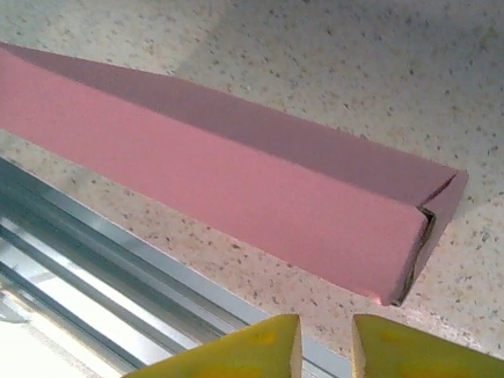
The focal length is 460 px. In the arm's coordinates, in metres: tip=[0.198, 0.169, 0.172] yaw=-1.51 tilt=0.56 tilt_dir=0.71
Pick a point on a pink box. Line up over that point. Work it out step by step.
Pink box: pixel (355, 210)
Going straight down, the gripper lands at: (367, 293)
Gap right in the image ≈ -0.004 m
Gap up in the image ≈ 0.022 m
Image right, in the arm's axes = (cos(yaw), sin(yaw)) = (cos(-1.51), sin(-1.51)) = (0.061, -0.998)
Image up, in the arm's axes = (-sin(yaw), cos(yaw)) = (0.998, 0.061)
Move = gap right · image right + gap up · image up = -0.004 · (0.061, -0.998) + 0.022 · (0.998, 0.061) = (0.022, 0.005) m
New position = tip + move = (0.198, 0.169) + (0.022, 0.005) = (0.220, 0.174) m
Length of the move = √(0.022² + 0.005²) = 0.023 m
Lined up before the move (within 0.02 m)? 0.023 ≥ 0.02, so no
